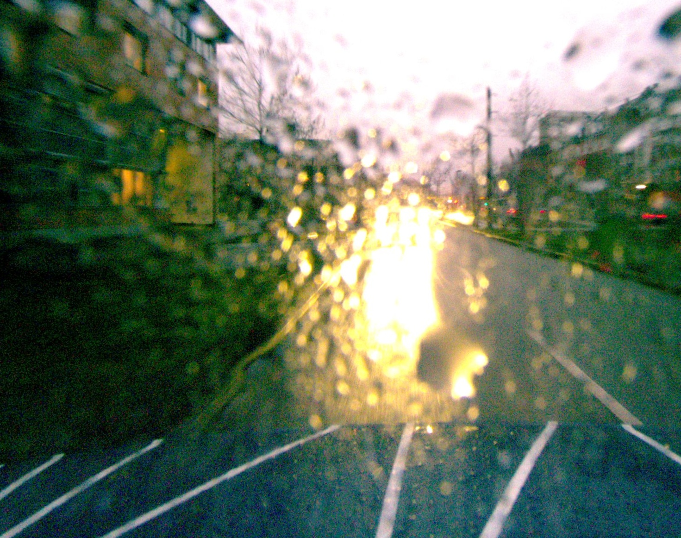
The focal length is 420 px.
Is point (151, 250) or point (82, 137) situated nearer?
point (151, 250)

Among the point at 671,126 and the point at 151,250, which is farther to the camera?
the point at 671,126

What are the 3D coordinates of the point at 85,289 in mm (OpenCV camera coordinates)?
(-4796, 299, 9309)

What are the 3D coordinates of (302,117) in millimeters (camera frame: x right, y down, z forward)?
(-1536, -6572, 18091)

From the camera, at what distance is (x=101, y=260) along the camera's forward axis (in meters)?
13.5

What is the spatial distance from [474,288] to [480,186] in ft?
68.2

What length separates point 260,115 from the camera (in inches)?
749

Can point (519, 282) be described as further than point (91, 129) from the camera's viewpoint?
No

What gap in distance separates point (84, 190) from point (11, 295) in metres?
12.8

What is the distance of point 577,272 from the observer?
9.44 m

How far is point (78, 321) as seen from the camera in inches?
263

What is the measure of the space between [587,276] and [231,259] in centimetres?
1025

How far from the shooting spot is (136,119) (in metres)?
21.4

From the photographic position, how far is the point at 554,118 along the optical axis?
660 inches

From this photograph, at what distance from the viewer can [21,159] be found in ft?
51.2

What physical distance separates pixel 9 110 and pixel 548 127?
2016 cm

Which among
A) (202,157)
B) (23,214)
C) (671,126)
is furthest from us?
(671,126)

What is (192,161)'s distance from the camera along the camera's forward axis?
30.7 m

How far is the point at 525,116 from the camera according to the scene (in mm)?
18076

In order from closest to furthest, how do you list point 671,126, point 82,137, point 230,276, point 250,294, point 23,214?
1. point 250,294
2. point 230,276
3. point 23,214
4. point 82,137
5. point 671,126

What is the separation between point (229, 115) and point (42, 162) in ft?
21.7

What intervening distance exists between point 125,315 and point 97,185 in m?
15.4

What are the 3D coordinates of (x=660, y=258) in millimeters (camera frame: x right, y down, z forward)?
(8797, -221, 10296)
